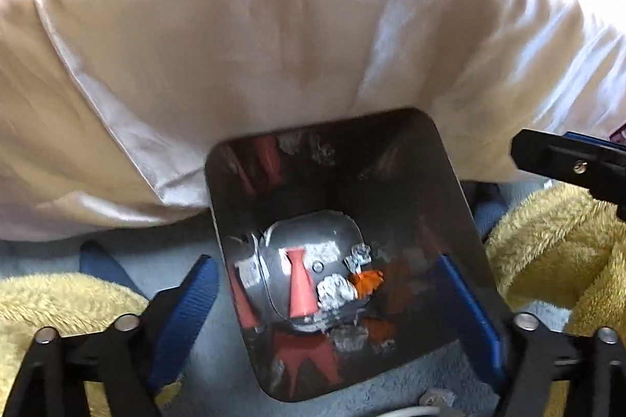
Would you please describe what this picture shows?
A glossy black bin holding a few red, white and orange scraps stands on a grey floor beside shiny pale fabric and fuzzy yellow cloth, with gripper parts in view.
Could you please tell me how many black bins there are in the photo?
There is one black bin.
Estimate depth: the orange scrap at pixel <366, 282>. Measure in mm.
395
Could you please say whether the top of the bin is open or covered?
It is open.
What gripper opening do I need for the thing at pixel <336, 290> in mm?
47
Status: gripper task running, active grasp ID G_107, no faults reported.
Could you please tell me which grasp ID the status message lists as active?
G_107
